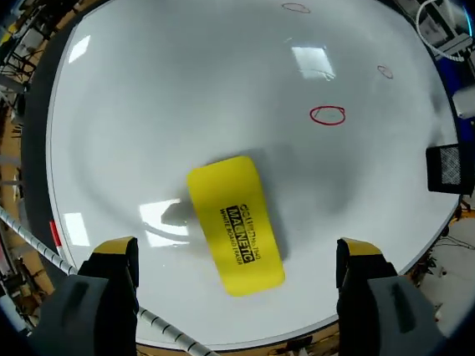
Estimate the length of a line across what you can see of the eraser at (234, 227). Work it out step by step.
True size ~ 4.6 cm
Opposite edges: (205, 235), (269, 218)
Size in the image = sqrt((269 - 205)**2 + (235 - 218)**2) = 66 px
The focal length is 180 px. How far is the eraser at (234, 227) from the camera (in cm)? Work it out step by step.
Depth = focal length * true size / size in the image = 180 * 4.6 / 66 = 12.5 cm
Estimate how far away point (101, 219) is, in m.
0.137
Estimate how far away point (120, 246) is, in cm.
6.8
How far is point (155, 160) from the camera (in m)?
0.142
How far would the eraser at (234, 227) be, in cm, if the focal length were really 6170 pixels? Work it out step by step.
Depth = focal length * true size / size in the image = 6170 * 4.6 / 66 = 430.0 cm
